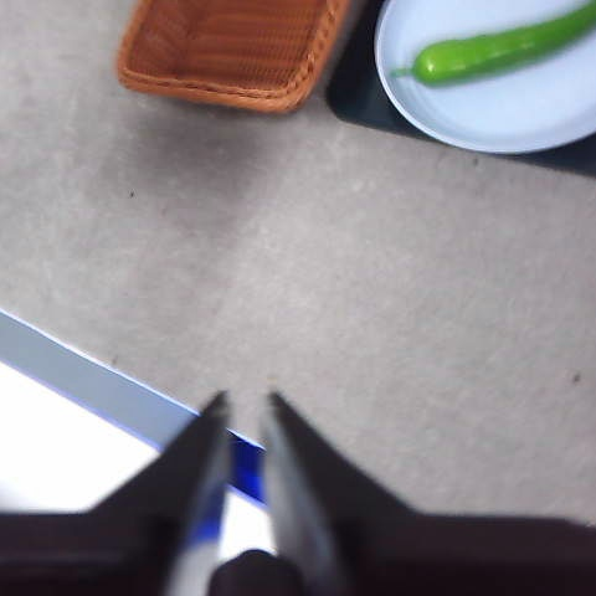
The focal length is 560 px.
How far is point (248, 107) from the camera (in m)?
0.425
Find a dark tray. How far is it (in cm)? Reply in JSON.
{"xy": [356, 96], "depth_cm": 45.7}
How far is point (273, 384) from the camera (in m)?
0.421
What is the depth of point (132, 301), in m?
0.490
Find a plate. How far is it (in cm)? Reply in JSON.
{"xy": [544, 104], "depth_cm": 39.6}
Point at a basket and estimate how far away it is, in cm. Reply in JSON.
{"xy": [255, 55], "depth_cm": 49.6}
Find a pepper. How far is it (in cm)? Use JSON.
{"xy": [451, 61], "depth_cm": 40.0}
